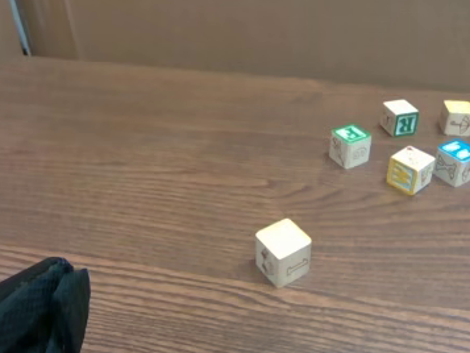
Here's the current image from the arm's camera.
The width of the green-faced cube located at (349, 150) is four centimetres.
